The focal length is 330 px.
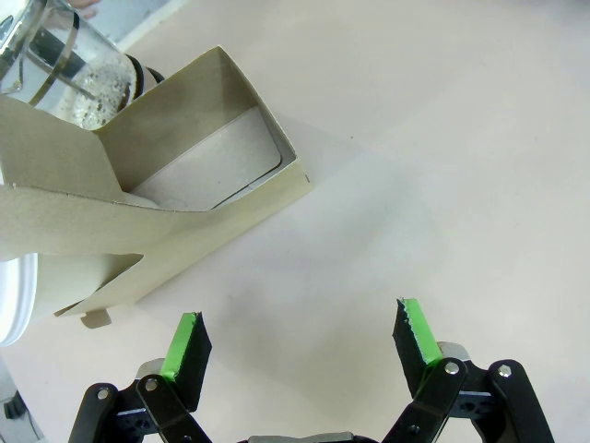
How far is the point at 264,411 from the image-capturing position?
0.234m

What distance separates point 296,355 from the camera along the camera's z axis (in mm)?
235

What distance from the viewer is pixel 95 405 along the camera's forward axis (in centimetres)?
7.7

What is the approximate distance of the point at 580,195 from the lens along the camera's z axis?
21.2cm

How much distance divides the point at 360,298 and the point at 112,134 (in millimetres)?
205

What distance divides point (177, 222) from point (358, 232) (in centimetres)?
13.0

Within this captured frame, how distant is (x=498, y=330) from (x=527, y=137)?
0.159 metres

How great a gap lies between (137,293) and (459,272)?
0.239 m

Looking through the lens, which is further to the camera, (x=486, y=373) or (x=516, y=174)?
(x=516, y=174)

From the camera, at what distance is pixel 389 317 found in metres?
0.228

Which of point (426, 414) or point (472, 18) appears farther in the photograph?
point (472, 18)

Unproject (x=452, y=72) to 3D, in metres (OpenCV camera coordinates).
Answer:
(0.131, -0.127, 0.236)

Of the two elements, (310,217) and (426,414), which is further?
(310,217)

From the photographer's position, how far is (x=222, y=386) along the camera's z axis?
0.240 meters

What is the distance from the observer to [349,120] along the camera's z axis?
24.4 cm

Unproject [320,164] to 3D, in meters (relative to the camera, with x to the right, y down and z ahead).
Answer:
(0.019, -0.046, 0.244)

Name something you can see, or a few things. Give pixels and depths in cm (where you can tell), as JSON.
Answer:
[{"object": "carrier", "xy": [183, 174], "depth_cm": 25.7}, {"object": "glass vessel", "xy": [56, 56]}]

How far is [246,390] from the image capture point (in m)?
0.237
